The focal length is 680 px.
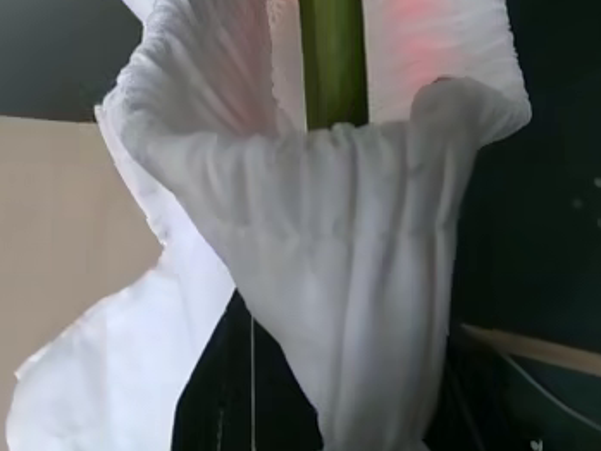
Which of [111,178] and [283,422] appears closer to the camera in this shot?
[283,422]

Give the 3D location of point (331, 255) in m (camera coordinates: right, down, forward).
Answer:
(0.003, 0.003, 0.062)

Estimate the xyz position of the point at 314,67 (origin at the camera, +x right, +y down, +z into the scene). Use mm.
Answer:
(2, -20, 89)

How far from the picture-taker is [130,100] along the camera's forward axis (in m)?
0.072

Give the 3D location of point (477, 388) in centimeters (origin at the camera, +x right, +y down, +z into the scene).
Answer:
(1.7, 1.6, 6.7)

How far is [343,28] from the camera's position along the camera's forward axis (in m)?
0.086

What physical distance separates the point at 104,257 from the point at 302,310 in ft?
1.051

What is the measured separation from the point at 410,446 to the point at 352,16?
5.2 centimetres

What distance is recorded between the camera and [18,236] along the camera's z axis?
0.396m

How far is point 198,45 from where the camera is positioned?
0.272 ft

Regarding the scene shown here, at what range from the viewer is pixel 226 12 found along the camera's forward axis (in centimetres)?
8.9

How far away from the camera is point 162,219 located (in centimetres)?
23.8

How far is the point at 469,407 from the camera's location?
2.59 inches

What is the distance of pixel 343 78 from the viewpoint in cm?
8.7

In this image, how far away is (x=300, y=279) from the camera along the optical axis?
0.063 meters

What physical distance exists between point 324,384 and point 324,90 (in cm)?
4.0

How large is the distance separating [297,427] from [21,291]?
35.6 centimetres

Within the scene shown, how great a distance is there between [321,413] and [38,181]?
37.9 centimetres

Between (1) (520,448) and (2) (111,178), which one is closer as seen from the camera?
(1) (520,448)

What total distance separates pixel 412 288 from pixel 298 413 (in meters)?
0.016
